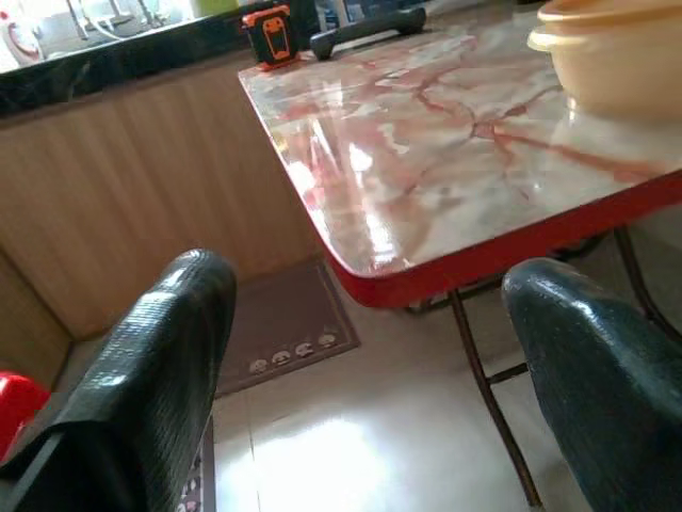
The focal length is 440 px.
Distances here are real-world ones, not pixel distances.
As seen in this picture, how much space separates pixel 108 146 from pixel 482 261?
123.9 cm

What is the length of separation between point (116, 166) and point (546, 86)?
118.0 centimetres

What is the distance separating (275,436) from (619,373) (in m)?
1.01

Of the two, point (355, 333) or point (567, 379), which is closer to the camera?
point (567, 379)

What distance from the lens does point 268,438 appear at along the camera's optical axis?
974 millimetres

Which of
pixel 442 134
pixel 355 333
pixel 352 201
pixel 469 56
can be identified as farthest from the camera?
pixel 355 333

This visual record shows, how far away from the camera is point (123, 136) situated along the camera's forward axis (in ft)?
3.85

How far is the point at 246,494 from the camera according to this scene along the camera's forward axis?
88.1 centimetres

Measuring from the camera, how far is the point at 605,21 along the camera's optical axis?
0.759ft

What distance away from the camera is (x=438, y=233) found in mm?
214

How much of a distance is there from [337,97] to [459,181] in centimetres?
27.9

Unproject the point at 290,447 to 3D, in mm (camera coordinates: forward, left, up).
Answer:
(947, 118, -422)

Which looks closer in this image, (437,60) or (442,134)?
(442,134)

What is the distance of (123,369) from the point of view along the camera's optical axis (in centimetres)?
6.0

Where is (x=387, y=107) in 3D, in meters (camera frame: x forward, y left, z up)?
(0.408, -0.041, 0.139)

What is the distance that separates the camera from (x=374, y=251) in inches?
8.45

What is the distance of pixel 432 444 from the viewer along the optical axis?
0.88 metres

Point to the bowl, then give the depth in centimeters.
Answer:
(613,52), 23.9 centimeters
